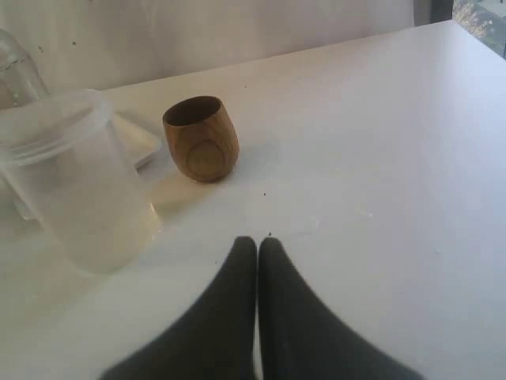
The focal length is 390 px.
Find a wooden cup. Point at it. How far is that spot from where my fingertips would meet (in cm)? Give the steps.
Where the fingertips would meet: pixel (257, 281), depth ≈ 12.0 cm
Wooden cup: pixel (201, 136), depth ≈ 42.3 cm
Forward = object depth − fingertip depth = 42.3 − 12.0 = 30.3 cm
Right of the fingertips ≈ -5.7 cm
Down from the fingertips ≈ -7.2 cm
Total distance = √(forward² + right² + down²) = √(30.3² + (-5.7)² + (-7.2)²) = 31.7 cm
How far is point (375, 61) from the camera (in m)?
0.65
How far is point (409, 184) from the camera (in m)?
0.39
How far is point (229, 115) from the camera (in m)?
0.61
